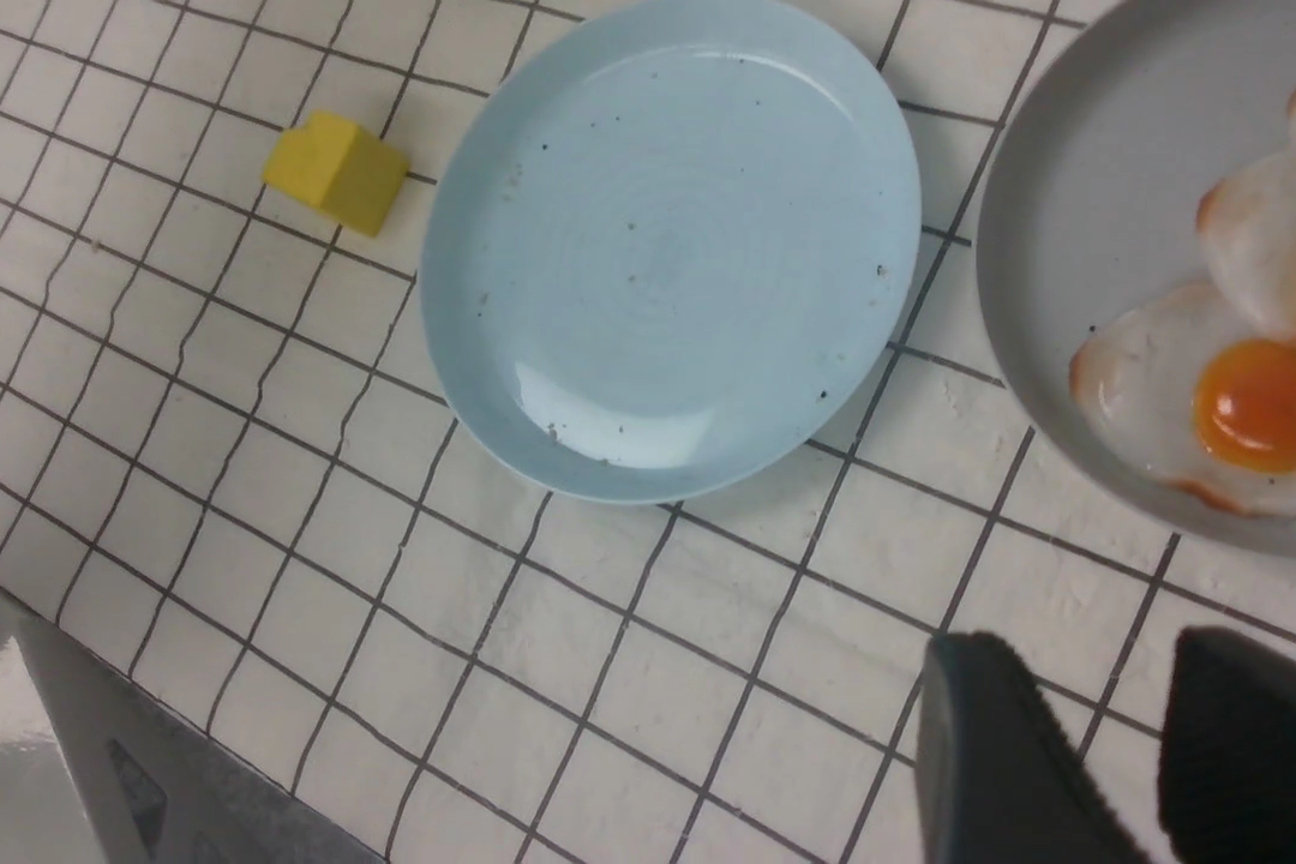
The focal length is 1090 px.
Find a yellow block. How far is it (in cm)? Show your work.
Pixel: (333, 166)
Edges: (316, 209), (357, 126)
Size in pixels = √((357 - 316)² + (209 - 126)²) = 93 px
Actual size ≈ 3.6 cm
Distance = focal length · actual size / size in pixels = 1090 · 3.6 / 93 = 42.2 cm
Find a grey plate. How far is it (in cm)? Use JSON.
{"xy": [1153, 109], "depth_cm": 33.7}
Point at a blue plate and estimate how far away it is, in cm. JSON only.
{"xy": [669, 256], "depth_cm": 39.3}
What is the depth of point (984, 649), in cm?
10.4
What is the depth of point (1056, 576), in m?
0.32
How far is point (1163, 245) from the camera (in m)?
0.33
